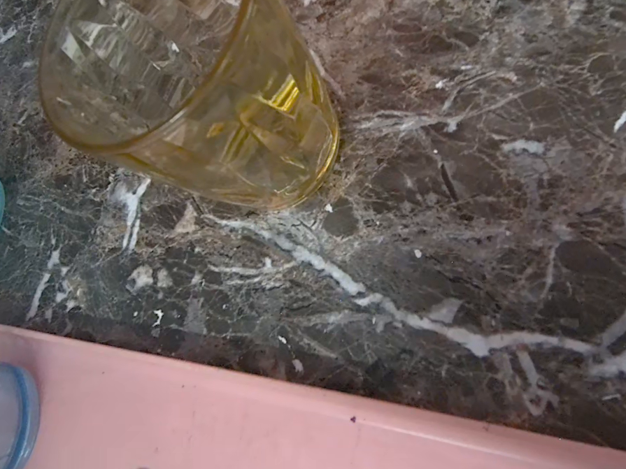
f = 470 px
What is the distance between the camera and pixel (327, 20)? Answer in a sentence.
Its depth is about 240 mm.
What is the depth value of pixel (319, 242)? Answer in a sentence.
Pixel (319, 242) sits about 210 mm away.
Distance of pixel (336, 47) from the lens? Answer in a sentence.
It's roughly 233 mm from the lens.
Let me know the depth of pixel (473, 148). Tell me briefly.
About 188 mm from the camera.
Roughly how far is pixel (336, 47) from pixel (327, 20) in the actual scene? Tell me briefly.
roughly 17 mm
